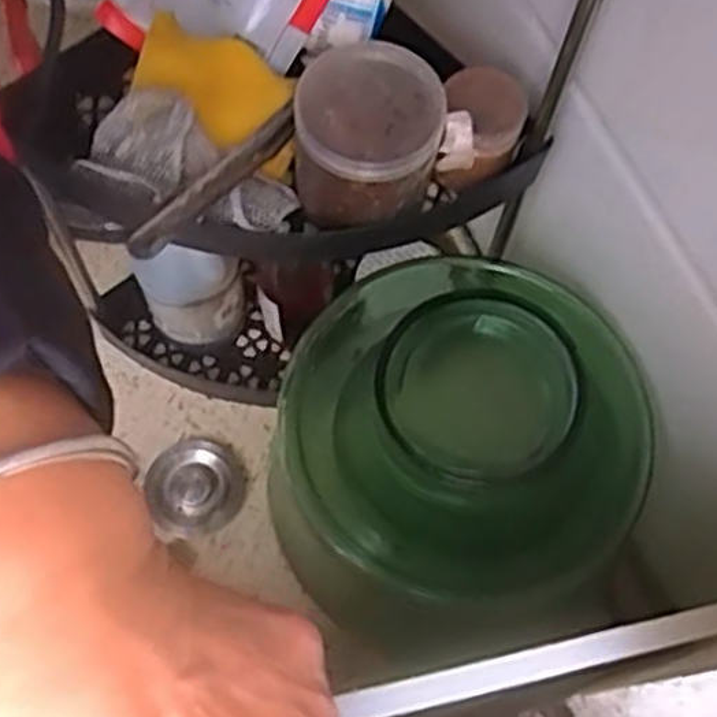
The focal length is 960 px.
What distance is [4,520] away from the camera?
207 mm

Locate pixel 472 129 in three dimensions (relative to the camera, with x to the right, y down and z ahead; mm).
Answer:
(65, -131, 541)

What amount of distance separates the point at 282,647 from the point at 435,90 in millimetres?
365

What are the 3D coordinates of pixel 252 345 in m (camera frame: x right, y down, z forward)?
(-0.098, -0.012, 0.880)

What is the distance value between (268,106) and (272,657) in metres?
0.40

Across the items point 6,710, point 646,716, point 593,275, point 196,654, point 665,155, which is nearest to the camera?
point 6,710

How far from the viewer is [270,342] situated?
2.882 ft

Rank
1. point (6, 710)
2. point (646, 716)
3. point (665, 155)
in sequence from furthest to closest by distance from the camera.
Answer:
point (665, 155) > point (646, 716) > point (6, 710)

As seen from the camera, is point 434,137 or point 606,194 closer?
point 434,137

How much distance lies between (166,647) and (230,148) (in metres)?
0.40

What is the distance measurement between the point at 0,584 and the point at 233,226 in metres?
0.38

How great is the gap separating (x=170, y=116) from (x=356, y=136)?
106 mm

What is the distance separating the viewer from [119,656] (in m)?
0.21

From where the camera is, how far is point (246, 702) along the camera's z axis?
22.5cm

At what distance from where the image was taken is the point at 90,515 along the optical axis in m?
0.22

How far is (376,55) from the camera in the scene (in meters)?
0.54

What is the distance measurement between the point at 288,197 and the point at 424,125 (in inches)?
4.51

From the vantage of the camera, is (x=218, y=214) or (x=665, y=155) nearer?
(x=665, y=155)

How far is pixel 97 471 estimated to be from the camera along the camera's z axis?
0.734ft

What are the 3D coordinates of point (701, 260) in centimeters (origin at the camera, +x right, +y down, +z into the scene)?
(18.2, -5.2, 50.7)

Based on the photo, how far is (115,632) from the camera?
0.21m

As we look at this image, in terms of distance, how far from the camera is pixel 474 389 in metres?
0.65
